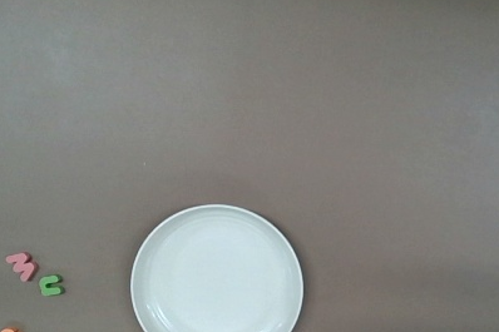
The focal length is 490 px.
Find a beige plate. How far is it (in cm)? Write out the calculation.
Position in the image: (217, 287)
Edges: (131, 288), (304, 288)
Span in the image = 304 - 131 = 173 px
Actual span ≈ 20.1 cm
Depth = focal length · actual span / span in the image = 490 · 20.1 / 173 = 56.9 cm
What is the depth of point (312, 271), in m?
0.58
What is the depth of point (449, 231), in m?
0.57
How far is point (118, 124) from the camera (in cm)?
55.7
